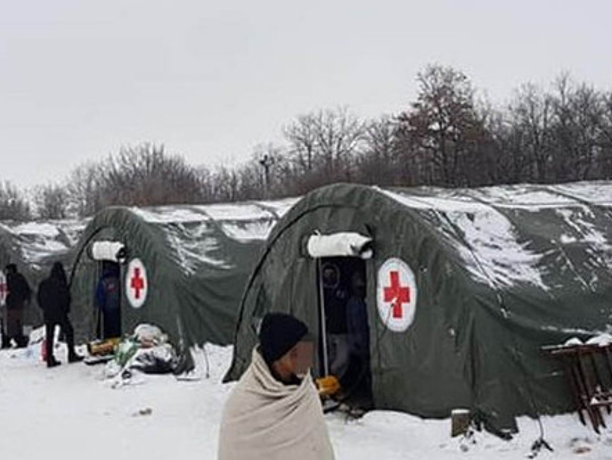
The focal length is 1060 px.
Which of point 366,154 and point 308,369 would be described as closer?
point 308,369

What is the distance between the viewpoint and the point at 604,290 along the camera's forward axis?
11.3 m

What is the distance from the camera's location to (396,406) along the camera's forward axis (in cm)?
1140

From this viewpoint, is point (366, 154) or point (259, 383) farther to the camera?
point (366, 154)

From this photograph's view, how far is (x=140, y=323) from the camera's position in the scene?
1712cm

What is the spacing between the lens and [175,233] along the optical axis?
17258 mm

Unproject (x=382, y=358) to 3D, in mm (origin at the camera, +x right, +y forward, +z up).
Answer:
(839, 11594, -1396)

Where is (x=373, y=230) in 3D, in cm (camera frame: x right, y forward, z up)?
(75, 1183, -1)

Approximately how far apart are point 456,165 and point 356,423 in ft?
137

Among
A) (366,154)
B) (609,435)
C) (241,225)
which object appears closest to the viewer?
(609,435)

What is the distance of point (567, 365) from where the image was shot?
34.5 feet

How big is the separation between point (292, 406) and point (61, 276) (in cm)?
1387

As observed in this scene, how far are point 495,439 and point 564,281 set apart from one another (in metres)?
2.09

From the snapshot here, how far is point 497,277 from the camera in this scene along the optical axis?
10.8 meters

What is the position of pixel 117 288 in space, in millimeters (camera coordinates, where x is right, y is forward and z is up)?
(-3227, 18178, -1003)

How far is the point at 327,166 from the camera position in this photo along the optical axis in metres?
66.1

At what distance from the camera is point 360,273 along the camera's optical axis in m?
13.2

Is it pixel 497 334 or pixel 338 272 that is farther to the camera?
pixel 338 272

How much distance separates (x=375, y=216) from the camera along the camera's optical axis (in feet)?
38.6

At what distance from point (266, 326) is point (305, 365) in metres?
0.22

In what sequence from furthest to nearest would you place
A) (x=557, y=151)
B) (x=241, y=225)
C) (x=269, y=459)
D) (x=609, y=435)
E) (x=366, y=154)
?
(x=366, y=154) > (x=557, y=151) > (x=241, y=225) > (x=609, y=435) > (x=269, y=459)

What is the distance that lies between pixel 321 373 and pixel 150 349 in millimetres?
3846

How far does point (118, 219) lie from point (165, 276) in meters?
1.97
